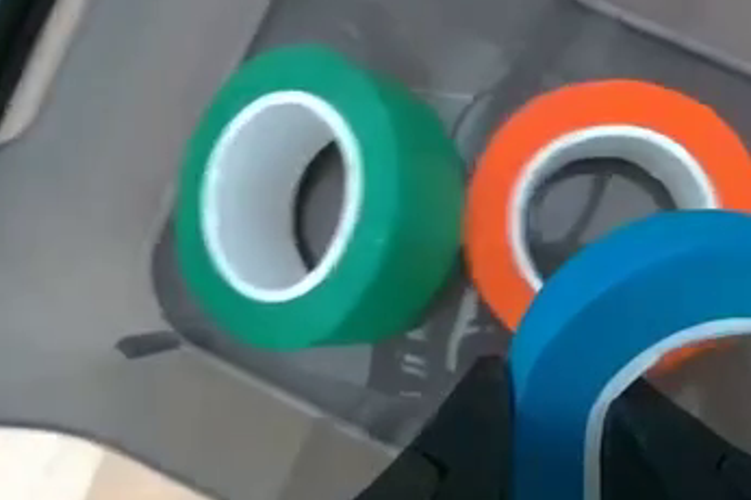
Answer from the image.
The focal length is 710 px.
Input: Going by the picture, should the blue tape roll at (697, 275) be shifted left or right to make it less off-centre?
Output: Left.
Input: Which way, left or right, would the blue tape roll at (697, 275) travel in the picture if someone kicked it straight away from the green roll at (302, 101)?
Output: Right.
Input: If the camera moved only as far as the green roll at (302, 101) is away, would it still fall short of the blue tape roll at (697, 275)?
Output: No.
